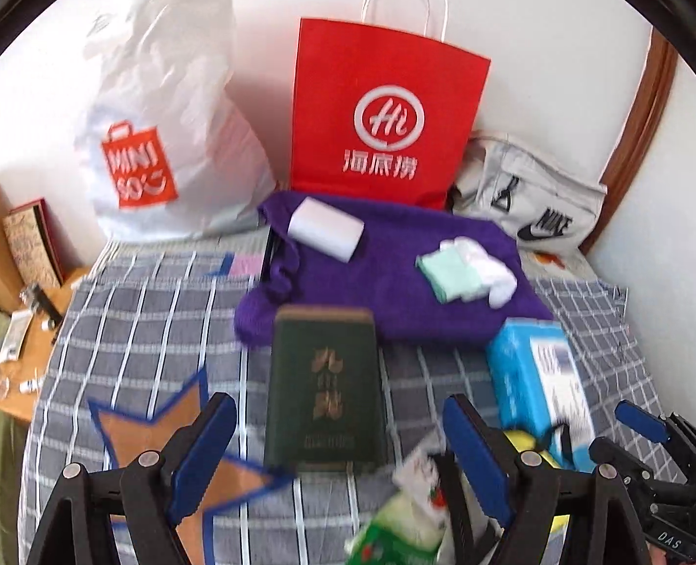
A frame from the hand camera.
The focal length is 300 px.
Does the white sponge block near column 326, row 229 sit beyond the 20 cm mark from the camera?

yes

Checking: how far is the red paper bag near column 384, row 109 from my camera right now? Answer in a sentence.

From the viewpoint of this photo, the red paper bag near column 384, row 109 is 31.3 cm away.

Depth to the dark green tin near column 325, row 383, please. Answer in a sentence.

The distance from the camera to the dark green tin near column 325, row 383 is 19.1 cm.

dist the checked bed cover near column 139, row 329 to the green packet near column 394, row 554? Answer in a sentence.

The green packet near column 394, row 554 lies at a distance from the checked bed cover near column 139, row 329 of about 30.3 cm.

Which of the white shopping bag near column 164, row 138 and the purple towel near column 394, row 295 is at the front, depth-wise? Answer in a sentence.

For the white shopping bag near column 164, row 138 versus the purple towel near column 394, row 295, closer to the camera is the white shopping bag.

